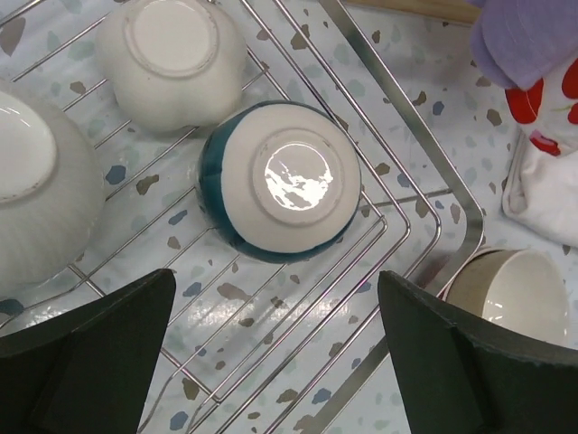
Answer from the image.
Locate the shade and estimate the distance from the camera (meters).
Not visible
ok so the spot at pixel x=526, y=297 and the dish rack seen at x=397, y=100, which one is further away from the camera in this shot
spot at pixel x=526, y=297
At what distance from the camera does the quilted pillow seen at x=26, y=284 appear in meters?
Quilted pillow not visible
